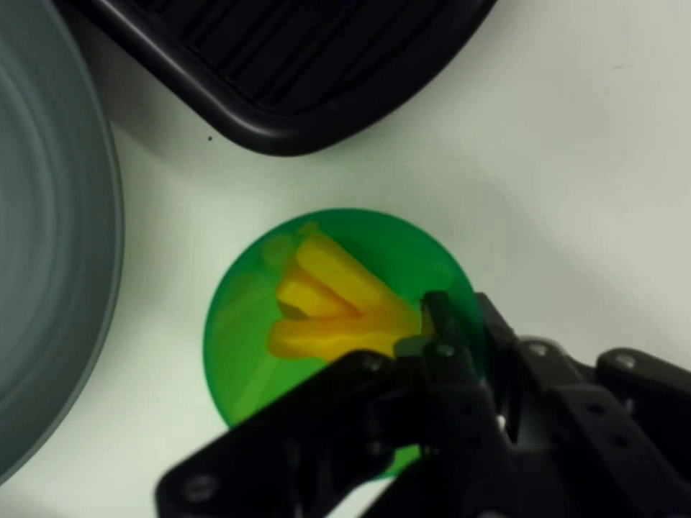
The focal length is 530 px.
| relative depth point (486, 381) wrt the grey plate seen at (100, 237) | -53 mm |
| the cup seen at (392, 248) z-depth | 175 mm |
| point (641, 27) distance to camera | 212 mm |
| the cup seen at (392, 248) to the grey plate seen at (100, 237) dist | 105 mm |
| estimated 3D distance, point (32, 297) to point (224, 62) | 117 mm |
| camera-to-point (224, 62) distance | 201 mm |
